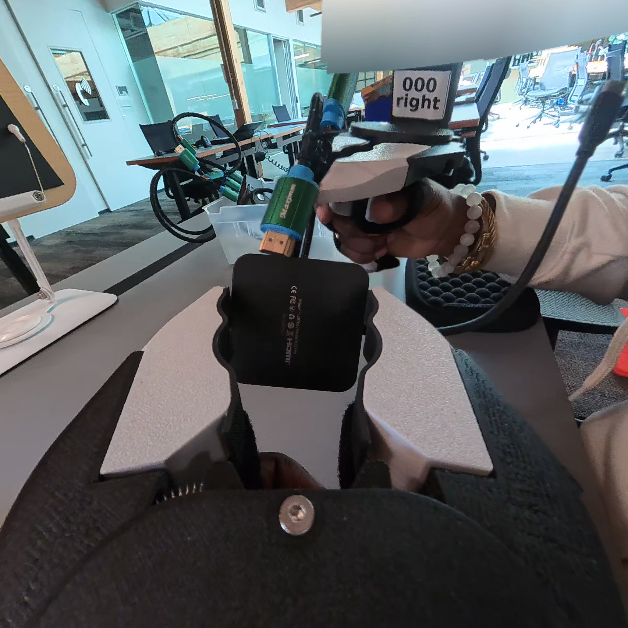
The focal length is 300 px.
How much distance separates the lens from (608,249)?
9.54 inches

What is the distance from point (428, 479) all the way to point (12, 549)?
7.5 centimetres

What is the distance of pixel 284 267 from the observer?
0.124 metres

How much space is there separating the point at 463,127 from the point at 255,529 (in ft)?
6.247

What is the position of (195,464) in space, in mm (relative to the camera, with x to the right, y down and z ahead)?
(-26, 33, 64)

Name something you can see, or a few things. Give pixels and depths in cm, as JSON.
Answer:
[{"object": "green plug", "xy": [290, 206], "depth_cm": 12.7}, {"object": "grey table", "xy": [61, 397], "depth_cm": 28.8}, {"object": "black switch", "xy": [298, 320], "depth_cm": 12.7}]

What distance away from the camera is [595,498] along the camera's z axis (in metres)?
0.177

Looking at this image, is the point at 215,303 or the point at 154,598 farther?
the point at 215,303

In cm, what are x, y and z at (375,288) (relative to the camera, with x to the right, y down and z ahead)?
(2.5, -1.1, 12.4)

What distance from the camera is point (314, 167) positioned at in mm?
138

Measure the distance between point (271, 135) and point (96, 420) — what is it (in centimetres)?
340.3

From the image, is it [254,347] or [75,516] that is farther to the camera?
[254,347]

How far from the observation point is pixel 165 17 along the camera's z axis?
4.284m

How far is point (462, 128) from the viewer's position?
5.243 feet

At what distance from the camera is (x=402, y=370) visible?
0.084 m

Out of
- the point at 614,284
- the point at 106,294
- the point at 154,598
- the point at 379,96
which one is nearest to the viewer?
the point at 154,598

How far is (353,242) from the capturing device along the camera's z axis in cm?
24.2

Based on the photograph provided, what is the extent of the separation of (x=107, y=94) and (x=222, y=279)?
5.719 meters
